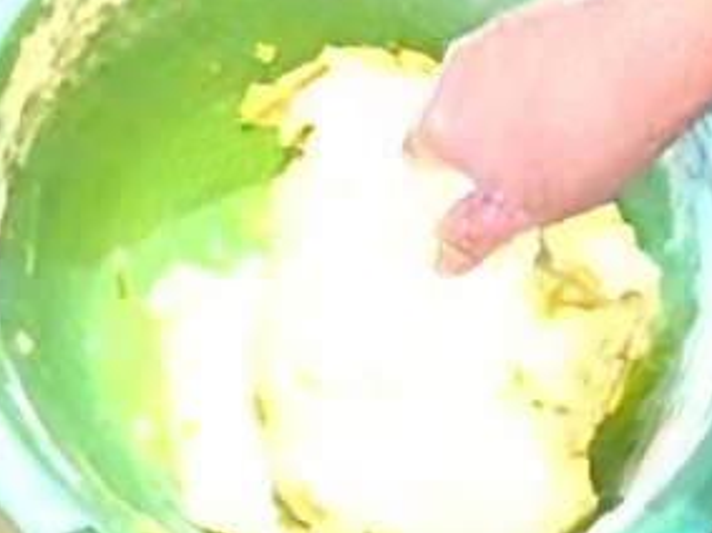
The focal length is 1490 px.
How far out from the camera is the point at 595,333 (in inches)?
20.29

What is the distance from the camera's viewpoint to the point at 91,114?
0.583m

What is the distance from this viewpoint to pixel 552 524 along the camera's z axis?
0.490 metres

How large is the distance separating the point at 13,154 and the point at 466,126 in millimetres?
164

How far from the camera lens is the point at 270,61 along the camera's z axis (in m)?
0.605

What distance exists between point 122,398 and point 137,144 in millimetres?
102

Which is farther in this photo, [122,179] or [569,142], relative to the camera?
[122,179]

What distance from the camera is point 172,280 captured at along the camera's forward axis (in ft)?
1.912

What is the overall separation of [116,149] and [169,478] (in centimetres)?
13.3

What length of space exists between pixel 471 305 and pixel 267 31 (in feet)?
0.513

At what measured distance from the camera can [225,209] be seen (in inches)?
23.60

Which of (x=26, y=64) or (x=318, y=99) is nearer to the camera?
(x=26, y=64)

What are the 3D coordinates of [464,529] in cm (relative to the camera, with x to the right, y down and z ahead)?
(3.5, 8.6, 49.1)

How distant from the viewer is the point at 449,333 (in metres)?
0.517

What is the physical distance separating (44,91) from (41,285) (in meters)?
0.070

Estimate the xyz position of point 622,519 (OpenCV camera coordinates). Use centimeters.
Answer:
(8.6, 8.2, 48.7)

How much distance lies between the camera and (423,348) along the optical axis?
519 millimetres

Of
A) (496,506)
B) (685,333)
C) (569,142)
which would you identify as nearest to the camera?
(569,142)

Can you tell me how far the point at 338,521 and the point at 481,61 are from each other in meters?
0.161

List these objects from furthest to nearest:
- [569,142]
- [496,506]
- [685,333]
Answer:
[685,333] → [496,506] → [569,142]

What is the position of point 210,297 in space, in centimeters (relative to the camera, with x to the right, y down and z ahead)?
(-5.6, 1.2, 57.6)

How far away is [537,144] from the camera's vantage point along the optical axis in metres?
0.444

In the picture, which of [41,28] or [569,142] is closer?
[569,142]
